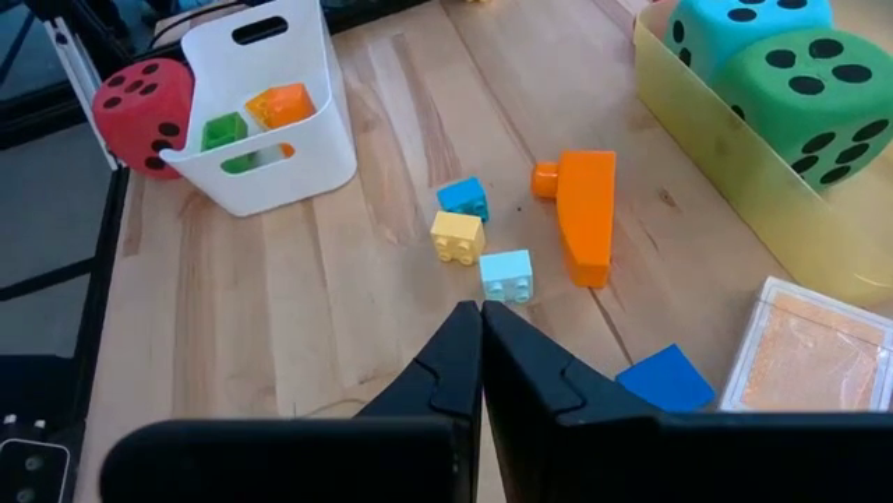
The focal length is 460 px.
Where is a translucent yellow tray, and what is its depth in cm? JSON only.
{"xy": [826, 232], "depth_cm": 24.2}
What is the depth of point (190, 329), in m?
0.34
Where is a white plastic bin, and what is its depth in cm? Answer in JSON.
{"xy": [289, 57], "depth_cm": 47.8}
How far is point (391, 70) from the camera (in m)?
0.48
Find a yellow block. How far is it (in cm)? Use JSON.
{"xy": [456, 229], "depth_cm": 31.0}
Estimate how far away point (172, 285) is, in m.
0.37
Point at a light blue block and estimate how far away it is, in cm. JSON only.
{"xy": [507, 271], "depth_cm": 28.5}
